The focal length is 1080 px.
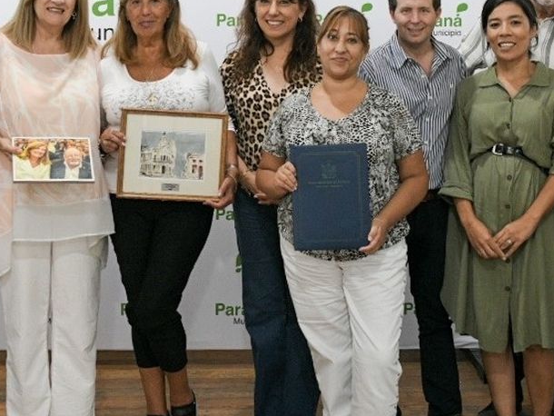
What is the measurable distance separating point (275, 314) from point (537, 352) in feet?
2.62

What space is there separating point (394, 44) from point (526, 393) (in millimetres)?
1310

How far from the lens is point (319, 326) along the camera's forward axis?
3.20m

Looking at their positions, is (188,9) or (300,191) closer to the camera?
(300,191)

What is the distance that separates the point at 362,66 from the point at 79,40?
0.94m

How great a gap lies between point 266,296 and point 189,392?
17.1 inches

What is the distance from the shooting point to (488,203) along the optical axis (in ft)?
10.9

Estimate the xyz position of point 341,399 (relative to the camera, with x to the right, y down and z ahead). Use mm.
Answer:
(182, 555, 3253)

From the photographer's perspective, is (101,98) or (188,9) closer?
(101,98)

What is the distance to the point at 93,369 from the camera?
11.3 feet

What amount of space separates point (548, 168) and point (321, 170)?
2.46 feet

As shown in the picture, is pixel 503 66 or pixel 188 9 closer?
pixel 503 66

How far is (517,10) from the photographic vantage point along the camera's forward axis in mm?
3257

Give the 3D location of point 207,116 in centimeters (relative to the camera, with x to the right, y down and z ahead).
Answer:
(-21, -27, 319)

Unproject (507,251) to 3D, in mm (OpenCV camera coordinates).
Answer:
(672, 123, 3298)

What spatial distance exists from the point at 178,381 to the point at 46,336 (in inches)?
17.5

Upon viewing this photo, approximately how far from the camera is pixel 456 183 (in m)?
3.36

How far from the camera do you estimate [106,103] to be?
3318mm

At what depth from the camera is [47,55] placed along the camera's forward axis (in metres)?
3.27

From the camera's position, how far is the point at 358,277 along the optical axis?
3125 mm

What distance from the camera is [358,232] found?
3020mm
